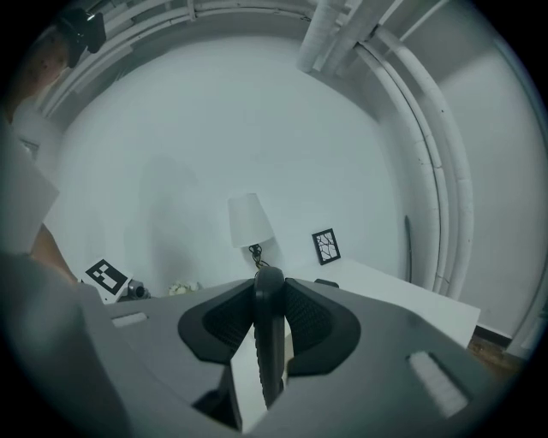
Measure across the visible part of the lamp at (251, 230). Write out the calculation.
Actual span ≈ 14.2 cm
Opposite edges: (231, 233), (271, 228)
Apparent span = √((271 - 231)² + (233 - 228)²) = 40 px
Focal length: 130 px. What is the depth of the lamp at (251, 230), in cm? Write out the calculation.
Depth = focal length × actual span / apparent span = 130 × 14.2 / 40 = 46.1 cm
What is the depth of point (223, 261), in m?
0.540
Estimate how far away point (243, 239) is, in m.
0.423
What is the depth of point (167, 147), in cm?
49.7
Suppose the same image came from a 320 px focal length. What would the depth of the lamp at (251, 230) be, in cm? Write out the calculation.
Depth = focal length × actual span / apparent span = 320 × 14.2 / 40 = 113.6 cm
